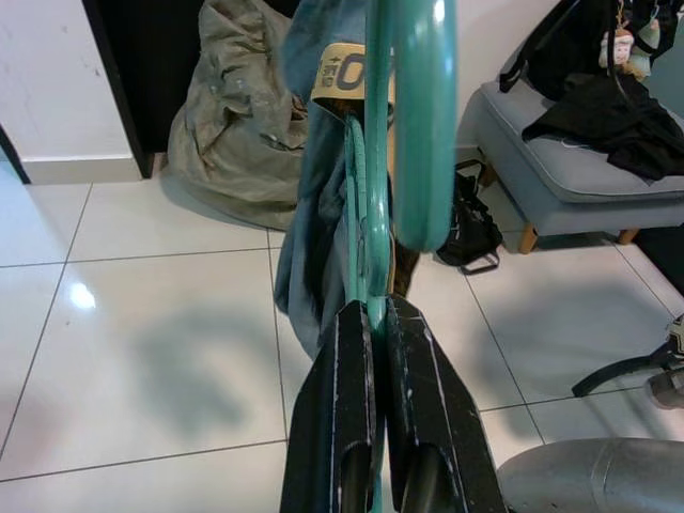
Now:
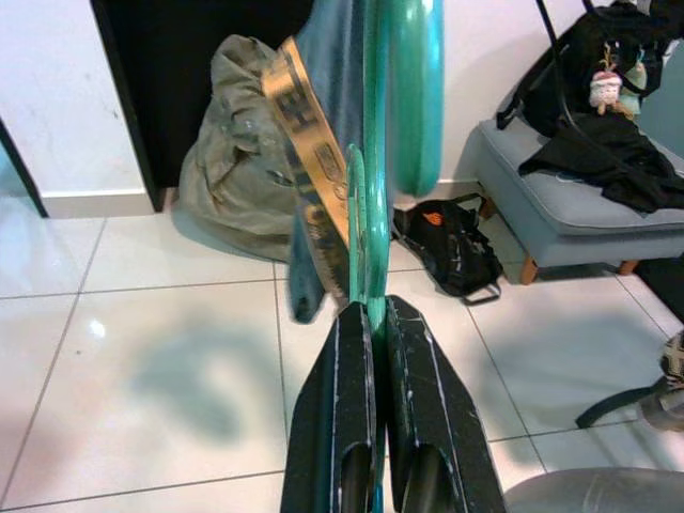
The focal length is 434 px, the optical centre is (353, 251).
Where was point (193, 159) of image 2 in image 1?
[182, 122]
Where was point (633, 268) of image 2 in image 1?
[632, 238]
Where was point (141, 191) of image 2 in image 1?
[128, 156]
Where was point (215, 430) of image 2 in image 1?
[210, 400]
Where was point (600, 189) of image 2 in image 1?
[605, 155]
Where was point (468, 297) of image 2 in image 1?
[466, 266]
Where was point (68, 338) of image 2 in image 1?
[57, 308]
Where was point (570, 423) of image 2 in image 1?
[566, 392]
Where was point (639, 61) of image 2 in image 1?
[654, 18]
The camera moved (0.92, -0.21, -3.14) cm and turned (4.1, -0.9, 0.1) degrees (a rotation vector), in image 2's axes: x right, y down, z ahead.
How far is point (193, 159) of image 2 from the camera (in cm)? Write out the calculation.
Match in image 1: (182, 122)
Lens distortion: small
Without the rotation = (182, 122) rotated by (-4.1, 0.9, -0.1) degrees = (193, 156)
Shift in y = 156 - 159 = -3 px, too small to triangulate
Depth by eye ≈ 115.0 cm
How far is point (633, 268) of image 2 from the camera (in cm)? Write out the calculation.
Match in image 1: (632, 238)
Lens distortion: small
Without the rotation = (632, 238) rotated by (-4.1, 0.9, -0.1) degrees = (642, 269)
Shift in x = 642 - 633 = 9 px, too small to triangulate
Depth by eye ≈ 141.3 cm
